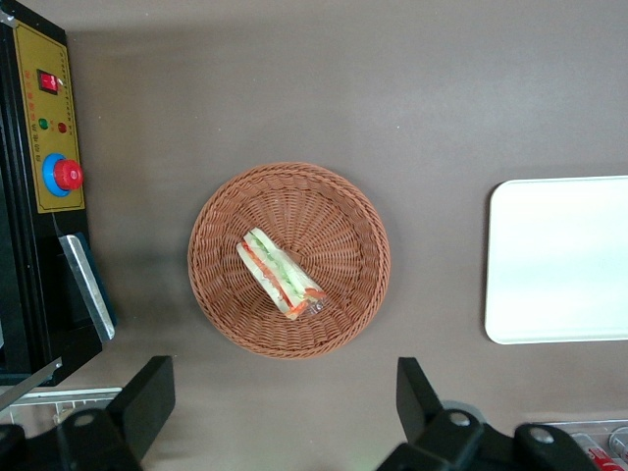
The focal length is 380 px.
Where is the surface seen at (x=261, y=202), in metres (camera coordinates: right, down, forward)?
(-0.083, -0.057, 0.575)

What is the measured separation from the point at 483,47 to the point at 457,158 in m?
0.159

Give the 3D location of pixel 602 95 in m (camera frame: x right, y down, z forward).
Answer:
(0.419, -0.212, 0.554)

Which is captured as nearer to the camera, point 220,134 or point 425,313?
point 220,134

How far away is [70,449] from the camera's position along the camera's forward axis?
3.68 inches

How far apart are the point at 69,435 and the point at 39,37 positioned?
570mm

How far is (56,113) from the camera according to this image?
510 millimetres

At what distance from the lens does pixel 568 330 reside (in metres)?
0.618

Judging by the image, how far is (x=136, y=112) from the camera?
1.853ft

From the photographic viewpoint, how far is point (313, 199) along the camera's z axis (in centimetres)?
57.0

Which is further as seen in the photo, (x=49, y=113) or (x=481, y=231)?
(x=481, y=231)

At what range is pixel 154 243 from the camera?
0.601 m

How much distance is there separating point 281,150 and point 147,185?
8.40 inches

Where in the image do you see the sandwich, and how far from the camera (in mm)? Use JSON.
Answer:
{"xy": [282, 274], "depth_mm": 509}

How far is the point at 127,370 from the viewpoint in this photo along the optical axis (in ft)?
2.108

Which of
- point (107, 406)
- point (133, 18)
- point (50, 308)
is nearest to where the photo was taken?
point (107, 406)

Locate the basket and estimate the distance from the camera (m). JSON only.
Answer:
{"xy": [221, 206], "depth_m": 0.545}

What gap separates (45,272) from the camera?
485 millimetres

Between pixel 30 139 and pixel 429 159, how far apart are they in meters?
0.531
